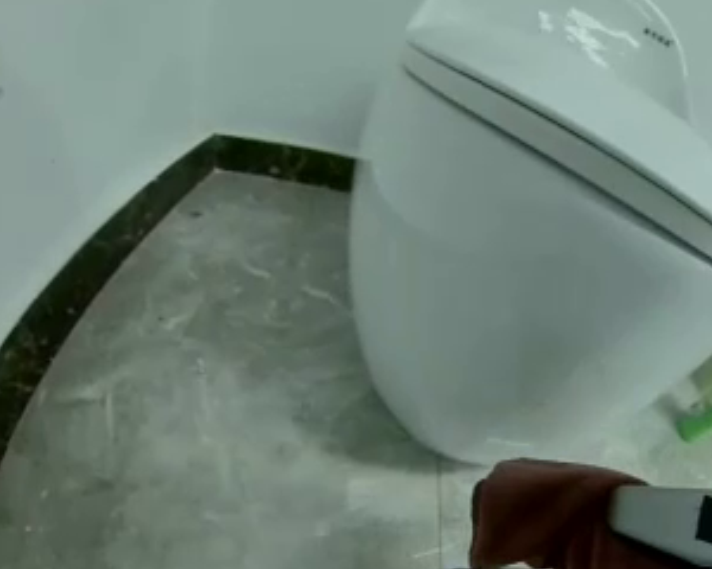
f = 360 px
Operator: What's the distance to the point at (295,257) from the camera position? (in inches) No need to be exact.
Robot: I'd say 30 inches.
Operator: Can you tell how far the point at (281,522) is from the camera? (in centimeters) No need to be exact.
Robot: Depth: 37 centimeters.
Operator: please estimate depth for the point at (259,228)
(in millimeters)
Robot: Maybe 815 millimeters.
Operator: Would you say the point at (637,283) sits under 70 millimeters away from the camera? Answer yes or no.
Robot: No
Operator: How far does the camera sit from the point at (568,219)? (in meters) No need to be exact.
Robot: The point at (568,219) sits about 0.15 meters away.
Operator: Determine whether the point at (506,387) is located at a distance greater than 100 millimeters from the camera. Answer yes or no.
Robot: Yes
